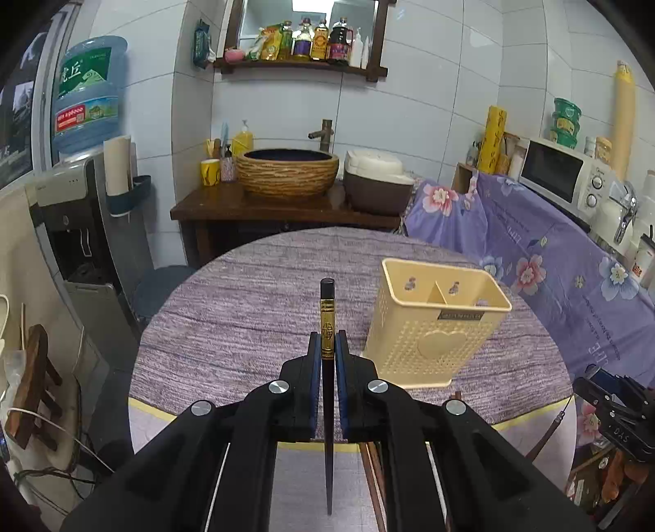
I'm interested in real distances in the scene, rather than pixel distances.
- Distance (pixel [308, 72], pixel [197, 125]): 21.3 inches
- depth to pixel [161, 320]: 13.2 inches
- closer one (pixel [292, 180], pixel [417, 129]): pixel [292, 180]
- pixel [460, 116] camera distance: 39.6 inches
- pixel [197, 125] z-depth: 31.3 inches
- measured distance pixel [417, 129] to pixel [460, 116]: 11.3 inches
